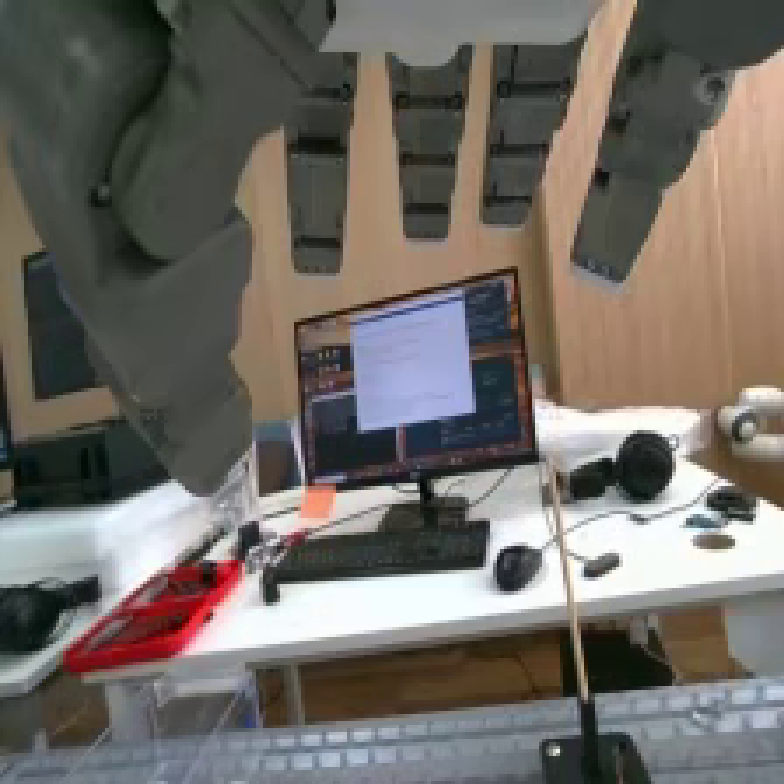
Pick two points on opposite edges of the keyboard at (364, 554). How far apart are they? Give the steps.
Actual span ≈ 43.0 cm
Edge pixels: (276, 563), (485, 544)
Span in the image = √((485 − 276)² + (563 − 544)²) = 210 px
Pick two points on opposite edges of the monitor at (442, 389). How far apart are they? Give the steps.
Actual span ≈ 52.9 cm
Edge pixels: (301, 406), (527, 379)
Span in the image = √((527 − 301)² + (406 − 379)²) = 228 px
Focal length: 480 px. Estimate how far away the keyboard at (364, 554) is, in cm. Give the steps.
Distance from the camera = focal length × actual span ÷ span in the image = 480 × 43.0 ÷ 210 = 98.3 cm
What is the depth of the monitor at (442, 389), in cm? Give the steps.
Distance from the camera = focal length × actual span ÷ span in the image = 480 × 52.9 ÷ 228 = 111.4 cm
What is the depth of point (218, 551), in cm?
118.3
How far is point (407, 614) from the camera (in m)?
0.751
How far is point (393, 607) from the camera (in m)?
0.780
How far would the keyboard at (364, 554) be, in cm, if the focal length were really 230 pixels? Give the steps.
Distance from the camera = focal length × actual span ÷ span in the image = 230 × 43.0 ÷ 210 = 47.1 cm
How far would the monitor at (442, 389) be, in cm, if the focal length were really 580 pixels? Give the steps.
Distance from the camera = focal length × actual span ÷ span in the image = 580 × 52.9 ÷ 228 = 134.6 cm
